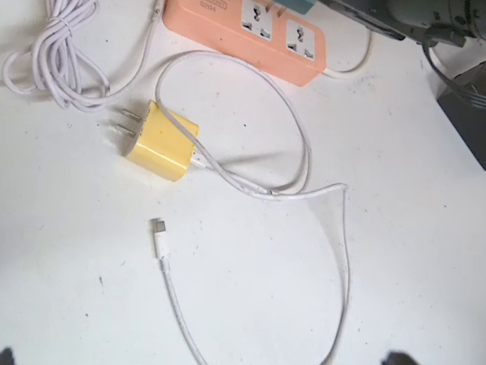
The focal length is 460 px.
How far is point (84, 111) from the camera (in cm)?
33.3
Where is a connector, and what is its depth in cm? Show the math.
Location: (160, 150)
Endpoints: (138, 130), (192, 155)
Size in pixels = sqrt((192 - 138)^2 + (155 - 130)^2) = 60 px
Actual size ≈ 4.3 cm
Depth = focal length * actual size / size in pixels = 460 * 4.3 / 60 = 33.0 cm
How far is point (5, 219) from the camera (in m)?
0.282
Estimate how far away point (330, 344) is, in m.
0.359
